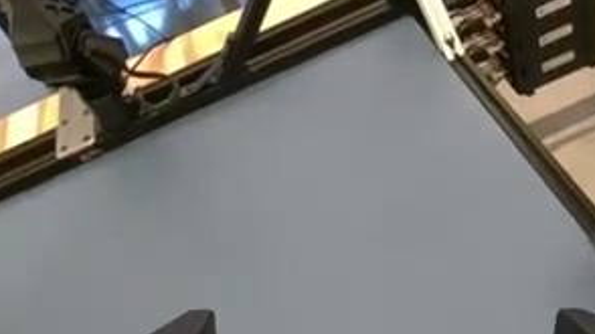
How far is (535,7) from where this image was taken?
2.660 feet

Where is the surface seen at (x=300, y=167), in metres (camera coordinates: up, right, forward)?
(-0.001, 0.004, 0.665)

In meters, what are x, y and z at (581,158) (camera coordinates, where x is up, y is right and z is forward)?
(0.020, 0.736, 1.668)

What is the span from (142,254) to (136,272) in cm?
2.3

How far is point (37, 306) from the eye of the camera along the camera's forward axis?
2.154 ft

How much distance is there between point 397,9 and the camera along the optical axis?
2.562ft

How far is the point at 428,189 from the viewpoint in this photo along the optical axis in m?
0.581

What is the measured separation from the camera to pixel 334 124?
69.3 cm

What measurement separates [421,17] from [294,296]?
14.92 inches

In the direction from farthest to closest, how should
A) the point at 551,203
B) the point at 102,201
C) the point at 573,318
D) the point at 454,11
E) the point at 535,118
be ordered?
the point at 535,118 > the point at 454,11 > the point at 102,201 > the point at 551,203 > the point at 573,318

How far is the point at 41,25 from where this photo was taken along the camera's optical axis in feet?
2.303

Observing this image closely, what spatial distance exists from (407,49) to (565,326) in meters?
0.663

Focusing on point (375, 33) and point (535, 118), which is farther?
point (535, 118)

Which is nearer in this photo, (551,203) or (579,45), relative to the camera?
(551,203)

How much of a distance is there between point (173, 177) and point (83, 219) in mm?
110

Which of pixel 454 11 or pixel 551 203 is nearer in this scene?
pixel 551 203

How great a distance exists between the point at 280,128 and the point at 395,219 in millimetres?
203

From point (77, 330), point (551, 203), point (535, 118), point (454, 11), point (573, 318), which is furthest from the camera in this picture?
point (535, 118)

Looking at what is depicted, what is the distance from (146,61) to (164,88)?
0.359ft

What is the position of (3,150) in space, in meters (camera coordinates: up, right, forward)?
(0.020, -0.389, 0.887)

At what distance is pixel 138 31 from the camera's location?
9.572 feet

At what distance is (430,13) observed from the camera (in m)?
0.711

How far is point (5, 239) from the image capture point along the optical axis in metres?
0.759
